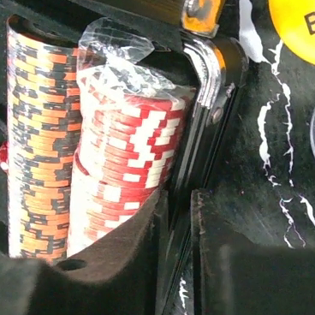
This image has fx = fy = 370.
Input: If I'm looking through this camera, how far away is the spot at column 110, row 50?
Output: 12.2 centimeters
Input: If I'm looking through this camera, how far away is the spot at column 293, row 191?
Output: 14.7 centimeters
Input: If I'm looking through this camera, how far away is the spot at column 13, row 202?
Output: 19.0 centimeters
